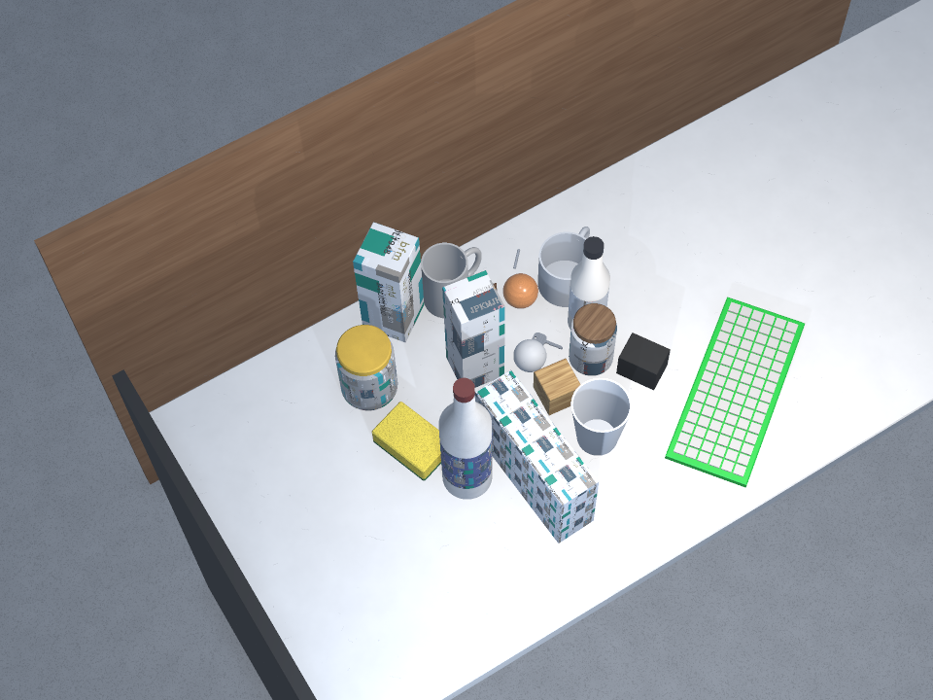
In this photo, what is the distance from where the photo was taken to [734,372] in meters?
2.54

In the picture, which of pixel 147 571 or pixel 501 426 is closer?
pixel 501 426

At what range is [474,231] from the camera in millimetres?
3259

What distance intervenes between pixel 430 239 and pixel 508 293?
0.63m

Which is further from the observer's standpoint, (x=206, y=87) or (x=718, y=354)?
(x=206, y=87)

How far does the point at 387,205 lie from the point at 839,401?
3.044ft

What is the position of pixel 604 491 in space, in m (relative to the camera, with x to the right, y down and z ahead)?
(0.210, 0.214, 2.467)

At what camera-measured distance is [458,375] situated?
2.54 m

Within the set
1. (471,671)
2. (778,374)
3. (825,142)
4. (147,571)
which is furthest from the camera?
(147,571)

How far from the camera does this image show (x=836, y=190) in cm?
271.6

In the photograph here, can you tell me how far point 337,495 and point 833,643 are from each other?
119.2 centimetres

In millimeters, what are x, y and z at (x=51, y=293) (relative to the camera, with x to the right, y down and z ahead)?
(-909, -124, 3560)

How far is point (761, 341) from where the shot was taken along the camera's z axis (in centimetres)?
256.5

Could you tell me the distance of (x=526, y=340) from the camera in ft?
8.33

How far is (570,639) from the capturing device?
10.410 feet

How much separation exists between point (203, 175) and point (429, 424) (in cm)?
55.2

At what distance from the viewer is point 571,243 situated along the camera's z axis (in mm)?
2607
